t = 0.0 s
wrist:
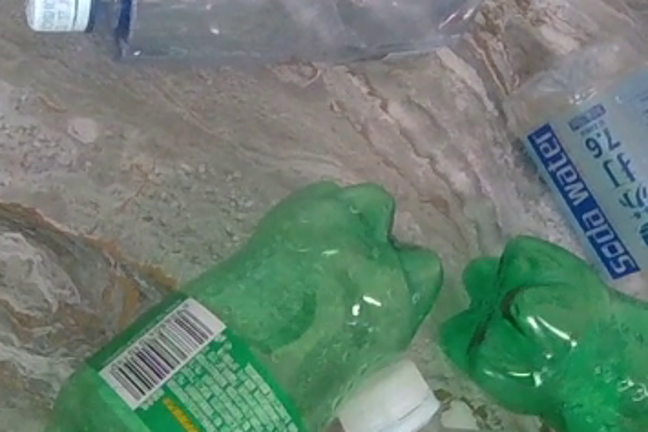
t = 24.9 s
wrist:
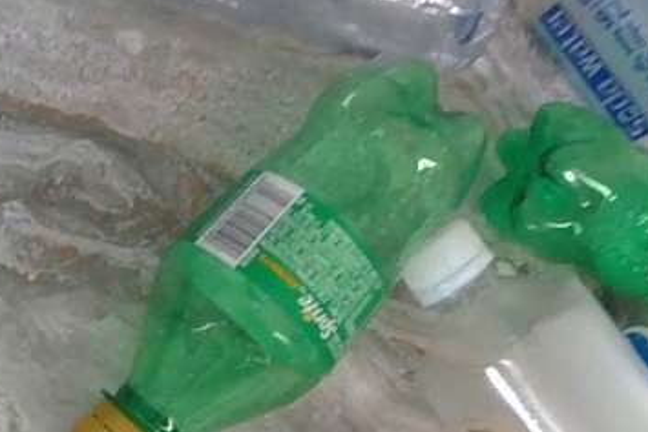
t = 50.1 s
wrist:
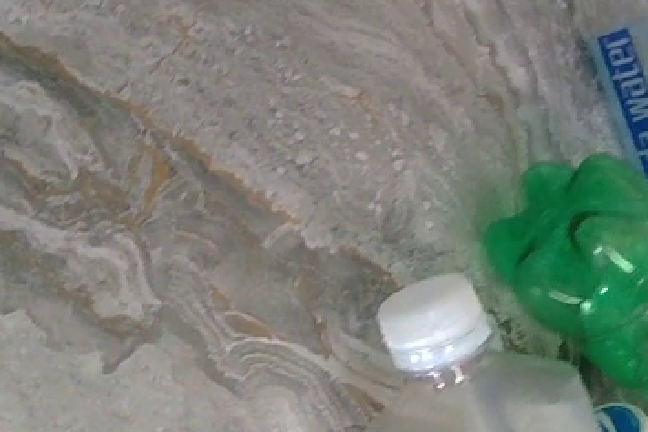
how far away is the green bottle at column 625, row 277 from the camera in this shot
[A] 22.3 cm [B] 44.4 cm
[A]
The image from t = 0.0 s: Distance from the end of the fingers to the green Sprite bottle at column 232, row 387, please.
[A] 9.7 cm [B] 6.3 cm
[A]
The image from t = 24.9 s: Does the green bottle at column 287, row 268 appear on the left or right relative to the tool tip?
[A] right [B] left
[B]
